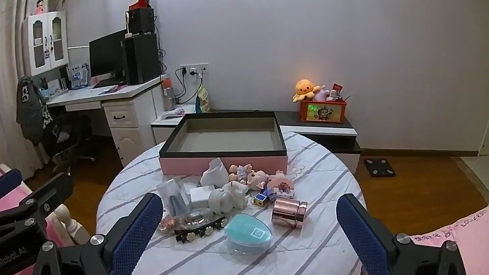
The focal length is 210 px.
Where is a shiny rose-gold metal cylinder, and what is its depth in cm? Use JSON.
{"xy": [289, 213], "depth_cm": 30.3}
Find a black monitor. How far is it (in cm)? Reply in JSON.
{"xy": [105, 49], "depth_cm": 141.7}
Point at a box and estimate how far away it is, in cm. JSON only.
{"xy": [311, 110], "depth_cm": 142.0}
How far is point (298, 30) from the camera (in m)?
1.38
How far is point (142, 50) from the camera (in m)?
1.30
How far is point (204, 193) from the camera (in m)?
0.37
